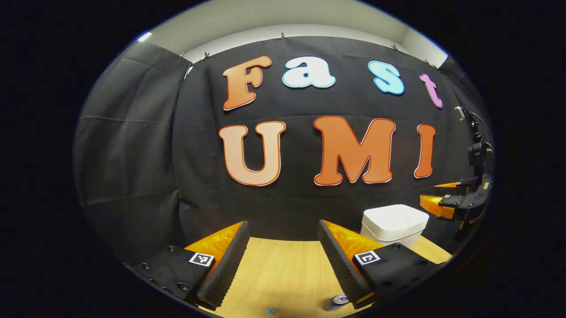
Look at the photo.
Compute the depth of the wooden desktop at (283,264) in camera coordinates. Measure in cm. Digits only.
41.1

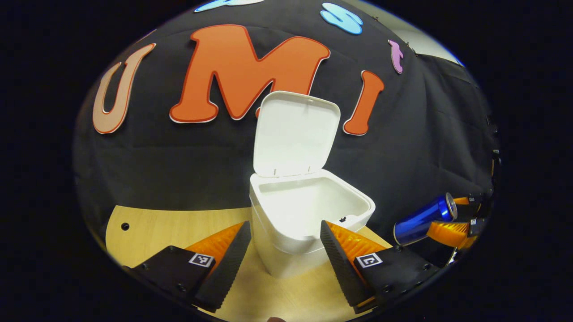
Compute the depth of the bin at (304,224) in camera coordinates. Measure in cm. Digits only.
40.1

